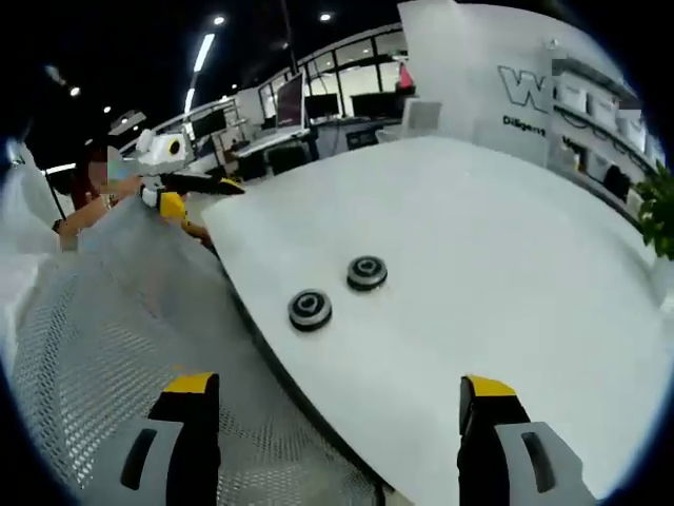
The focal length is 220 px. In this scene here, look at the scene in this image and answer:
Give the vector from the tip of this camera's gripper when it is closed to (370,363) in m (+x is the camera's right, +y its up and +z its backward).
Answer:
(0.021, -0.018, -0.048)

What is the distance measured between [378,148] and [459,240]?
2.210 ft

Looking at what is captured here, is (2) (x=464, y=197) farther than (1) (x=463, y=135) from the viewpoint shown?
No

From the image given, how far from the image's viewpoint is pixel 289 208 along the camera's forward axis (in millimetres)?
434

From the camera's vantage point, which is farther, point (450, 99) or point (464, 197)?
point (450, 99)

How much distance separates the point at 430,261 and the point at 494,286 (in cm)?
8.5

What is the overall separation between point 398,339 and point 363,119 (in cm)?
254.3

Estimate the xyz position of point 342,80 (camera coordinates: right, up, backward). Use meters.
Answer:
(0.052, 3.301, -2.897)

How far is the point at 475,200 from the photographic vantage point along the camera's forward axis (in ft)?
1.18

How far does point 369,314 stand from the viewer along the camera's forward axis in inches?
8.33

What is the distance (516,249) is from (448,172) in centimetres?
33.7

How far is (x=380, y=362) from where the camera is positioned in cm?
17.2

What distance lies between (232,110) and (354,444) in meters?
5.67

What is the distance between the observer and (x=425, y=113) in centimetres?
134.2

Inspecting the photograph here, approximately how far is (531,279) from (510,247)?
6.8 cm

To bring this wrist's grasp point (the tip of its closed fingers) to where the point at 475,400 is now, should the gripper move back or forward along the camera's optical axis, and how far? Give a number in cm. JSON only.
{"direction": "back", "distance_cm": 6.0}

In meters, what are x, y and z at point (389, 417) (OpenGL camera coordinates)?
(0.036, -0.111, -0.135)

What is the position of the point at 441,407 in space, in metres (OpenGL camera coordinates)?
(0.077, -0.105, -0.132)

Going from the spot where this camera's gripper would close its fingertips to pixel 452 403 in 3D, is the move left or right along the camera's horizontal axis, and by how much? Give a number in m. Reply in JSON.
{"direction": "right", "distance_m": 0.082}

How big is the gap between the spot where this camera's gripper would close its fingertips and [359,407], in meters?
0.05

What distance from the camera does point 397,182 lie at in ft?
1.51

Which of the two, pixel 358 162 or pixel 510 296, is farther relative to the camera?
pixel 358 162

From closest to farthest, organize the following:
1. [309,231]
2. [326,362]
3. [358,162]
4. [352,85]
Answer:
[326,362], [309,231], [358,162], [352,85]

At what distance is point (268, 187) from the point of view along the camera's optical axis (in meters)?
0.58

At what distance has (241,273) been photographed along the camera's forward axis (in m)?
0.29

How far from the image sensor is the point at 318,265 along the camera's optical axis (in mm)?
281

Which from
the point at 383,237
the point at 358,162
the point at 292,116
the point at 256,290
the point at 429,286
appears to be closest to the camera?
the point at 429,286
